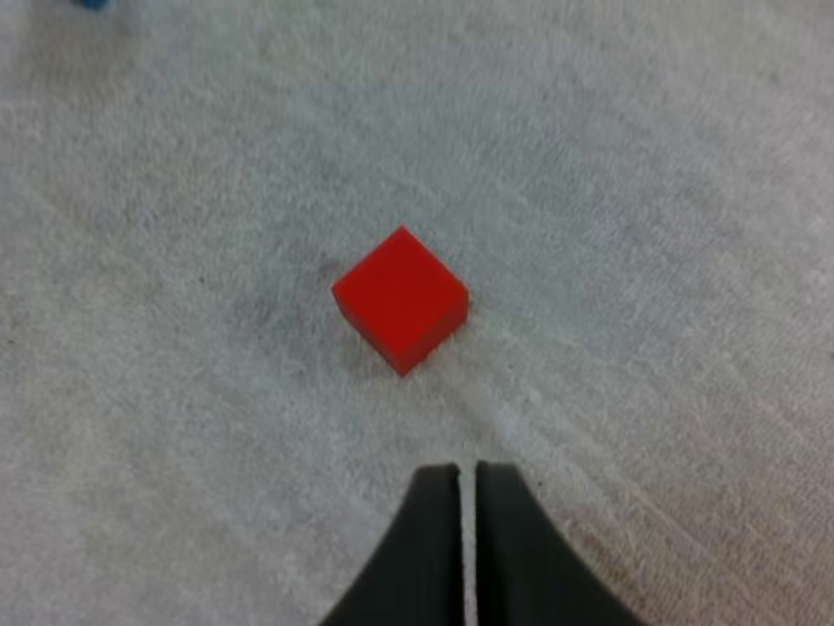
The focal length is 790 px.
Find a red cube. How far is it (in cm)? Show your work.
Pixel: (400, 298)
Opposite edges: (365, 258), (441, 342)
Apparent span = √((441 - 365)² + (342 - 258)²) = 113 px
Actual span ≈ 4.4 cm
Depth = focal length × actual span / apparent span = 790 × 4.4 / 113 = 30.8 cm
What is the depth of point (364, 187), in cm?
34.0
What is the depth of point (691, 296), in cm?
31.9
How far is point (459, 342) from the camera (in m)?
0.315
